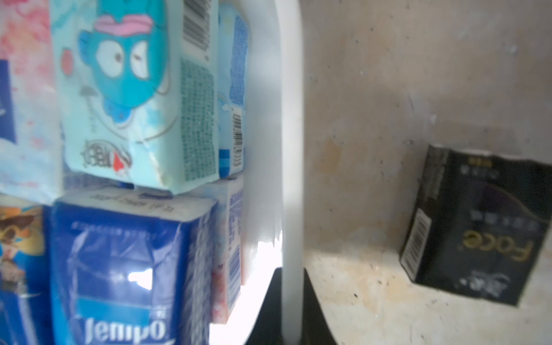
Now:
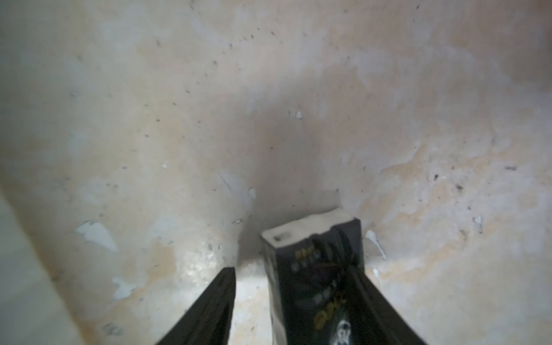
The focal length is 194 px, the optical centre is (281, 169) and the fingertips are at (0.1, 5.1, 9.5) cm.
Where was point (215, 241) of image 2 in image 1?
[380, 155]
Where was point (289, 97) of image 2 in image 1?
[509, 28]
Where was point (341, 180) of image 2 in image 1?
[536, 132]
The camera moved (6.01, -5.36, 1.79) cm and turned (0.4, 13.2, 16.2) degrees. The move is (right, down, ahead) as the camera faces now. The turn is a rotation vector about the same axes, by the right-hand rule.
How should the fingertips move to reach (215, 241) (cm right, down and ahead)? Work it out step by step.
Same point in image 1: (380, 155)
Lens distortion: small
Without the rotation = (380, 155) rotated by (-0.4, -13.2, -16.2) degrees = (322, 138)
Shift in x = 322 - 215 = 107 px
Pixels from centre = 322 - 281 = 41 px
Depth = (focal length * move right - pixels from centre * move ahead) / shift = (194 * 6.01 - 41 * 1.79) / 107 = (1165.94 - 73.39) / 107 = 1092.55 / 107 = 10.2 cm
Right of the camera ≈ -3.6 cm
Down from the camera ≈ 3.6 cm
Offset = (right, down, depth) - fingertips = (-3.6, 3.6, 10.2) - (0.1, 5.1, 9.5) = (-3.7, -1.5, 0.7) cm
Would closing now pinch that exact spot? maybe
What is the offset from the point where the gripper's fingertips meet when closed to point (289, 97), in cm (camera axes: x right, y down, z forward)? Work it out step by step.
Same point in image 1: (509, 28)
Lens distortion: small
Without the rotation = (509, 28) rotated by (-0.4, -13.2, -16.2) degrees = (388, 13)
Shift in x = 388 - 289 = 99 px
Pixels from centre = 388 - 281 = 107 px
Depth = (focal length * move right - pixels from centre * move ahead) / shift = (194 * 6.01 - 107 * 1.79) / 99 = (1165.94 - 191.53) / 99 = 974.41 / 99 = 9.8 cm
Right of the camera ≈ 0.4 cm
Down from the camera ≈ -3.4 cm
Offset = (right, down, depth) - fingertips = (0.4, -3.4, 9.8) - (0.1, 5.1, 9.5) = (0.3, -8.5, 0.3) cm
Would closing now pinch that exact spot? no
